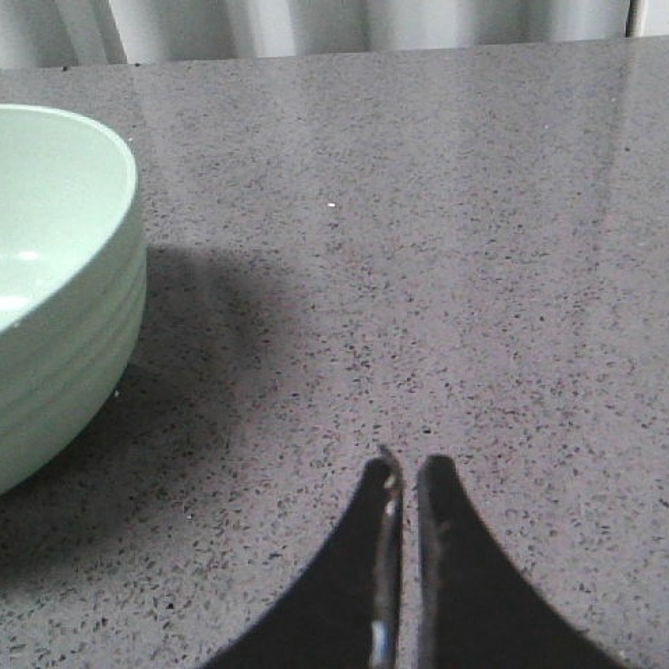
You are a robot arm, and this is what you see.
The axial distance from the jaws to the bowl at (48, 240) is 21.0cm.
The lateral shift required before the jaws line up with the bowl is 15.9cm to the left.
